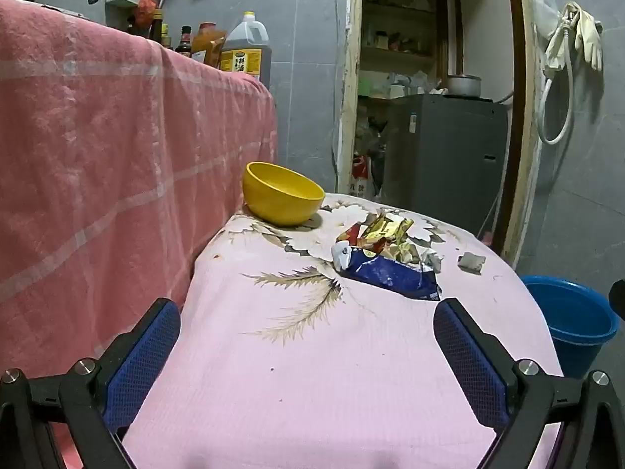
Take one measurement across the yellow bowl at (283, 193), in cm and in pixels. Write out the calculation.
Actual span ≈ 12.4 cm
Edges: (242, 179), (315, 212)
Apparent span = √((315 − 242)² + (212 − 179)²) = 80 px
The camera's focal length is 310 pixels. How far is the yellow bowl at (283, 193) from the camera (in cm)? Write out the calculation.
Distance from the camera = focal length × actual span ÷ apparent span = 310 × 12.4 ÷ 80 = 48.0 cm
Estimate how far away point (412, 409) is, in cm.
17.7
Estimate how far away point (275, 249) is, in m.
0.389
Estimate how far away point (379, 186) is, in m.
1.894
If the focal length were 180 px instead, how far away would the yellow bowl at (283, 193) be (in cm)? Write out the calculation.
Distance from the camera = focal length × actual span ÷ apparent span = 180 × 12.4 ÷ 80 = 27.9 cm
